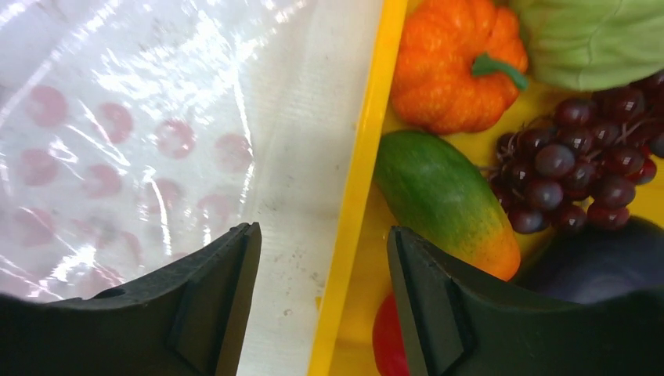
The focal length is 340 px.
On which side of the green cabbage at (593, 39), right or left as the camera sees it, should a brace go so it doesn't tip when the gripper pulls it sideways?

left

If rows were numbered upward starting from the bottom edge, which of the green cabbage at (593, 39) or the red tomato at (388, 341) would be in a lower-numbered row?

the red tomato

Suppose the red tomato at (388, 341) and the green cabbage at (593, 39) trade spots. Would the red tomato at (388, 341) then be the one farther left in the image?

no

